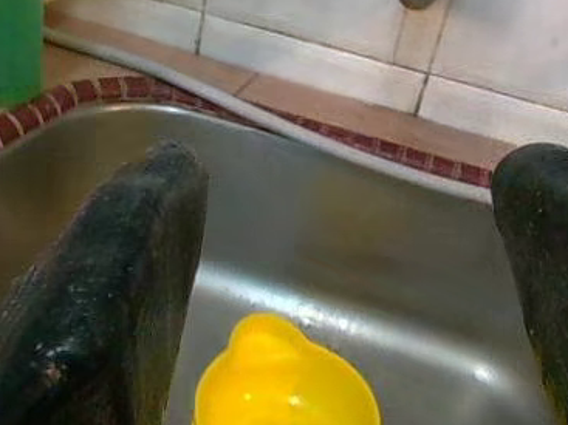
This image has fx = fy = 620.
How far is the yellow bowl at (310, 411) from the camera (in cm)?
36.3
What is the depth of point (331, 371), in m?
0.393
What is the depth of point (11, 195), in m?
0.378
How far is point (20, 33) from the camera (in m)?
0.368
